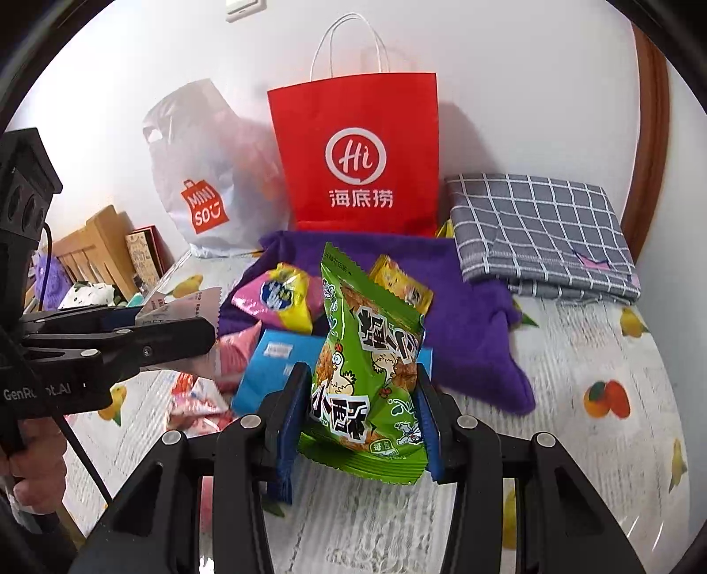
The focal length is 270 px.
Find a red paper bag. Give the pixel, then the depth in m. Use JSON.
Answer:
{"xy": [358, 155], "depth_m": 0.331}

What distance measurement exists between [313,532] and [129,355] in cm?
19.0

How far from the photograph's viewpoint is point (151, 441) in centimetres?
21.0

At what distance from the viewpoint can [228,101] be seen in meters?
0.398

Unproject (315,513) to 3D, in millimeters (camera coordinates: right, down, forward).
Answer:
(-36, 175, 171)

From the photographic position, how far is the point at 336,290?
0.091 m

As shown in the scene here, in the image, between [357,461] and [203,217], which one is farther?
[203,217]

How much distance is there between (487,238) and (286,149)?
309 millimetres

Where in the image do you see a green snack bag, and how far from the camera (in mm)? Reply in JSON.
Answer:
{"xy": [367, 375], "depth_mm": 83}

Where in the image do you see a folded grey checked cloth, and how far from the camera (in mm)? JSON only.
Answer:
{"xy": [539, 230], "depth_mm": 343}

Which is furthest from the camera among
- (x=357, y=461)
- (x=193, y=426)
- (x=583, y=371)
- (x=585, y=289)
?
(x=585, y=289)

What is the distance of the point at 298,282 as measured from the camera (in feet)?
0.982

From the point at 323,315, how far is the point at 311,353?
0.104 metres

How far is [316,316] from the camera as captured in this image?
0.308m

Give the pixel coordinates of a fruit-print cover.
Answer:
(596,353)

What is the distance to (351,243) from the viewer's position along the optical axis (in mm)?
412

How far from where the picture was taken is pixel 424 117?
0.916ft

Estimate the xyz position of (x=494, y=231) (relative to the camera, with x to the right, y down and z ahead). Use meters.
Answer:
(0.191, -0.097, 0.343)

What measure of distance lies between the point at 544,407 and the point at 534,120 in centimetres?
46.0

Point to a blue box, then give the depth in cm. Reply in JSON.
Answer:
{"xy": [274, 367], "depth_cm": 21.6}

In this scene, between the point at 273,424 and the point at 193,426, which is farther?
the point at 193,426

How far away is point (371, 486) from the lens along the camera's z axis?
18.8 centimetres
